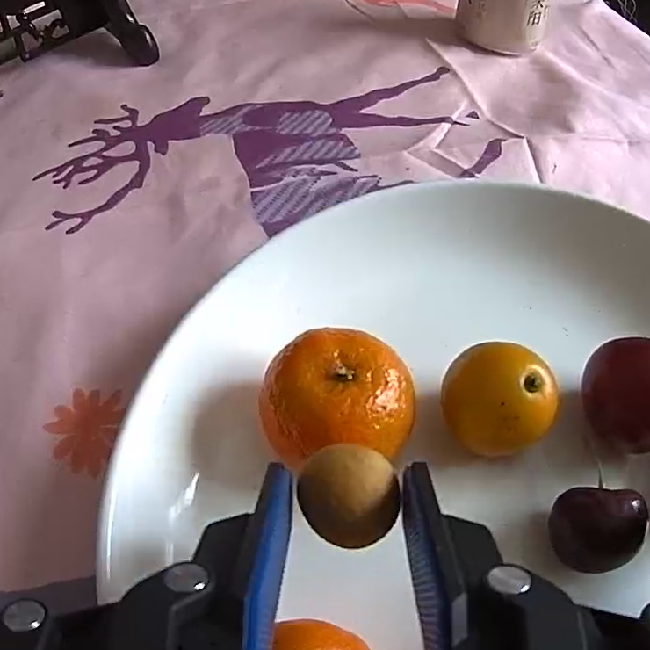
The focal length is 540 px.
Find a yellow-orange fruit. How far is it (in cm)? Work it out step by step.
Position in the image: (498, 397)
Endpoints: (442, 408), (559, 388)
Span in pixels = √((559 − 442)² + (408 − 388)²) = 119 px
Actual span ≈ 3.5 cm
Distance = focal length × actual span / span in pixels = 540 × 3.5 / 119 = 15.9 cm
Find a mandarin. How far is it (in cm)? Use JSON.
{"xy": [338, 397], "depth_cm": 14.3}
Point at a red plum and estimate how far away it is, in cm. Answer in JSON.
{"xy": [639, 392], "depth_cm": 14.7}
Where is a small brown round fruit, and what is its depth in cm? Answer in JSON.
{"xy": [348, 497], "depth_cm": 11.3}
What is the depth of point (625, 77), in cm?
31.6
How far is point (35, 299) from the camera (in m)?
0.199
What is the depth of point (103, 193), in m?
0.234
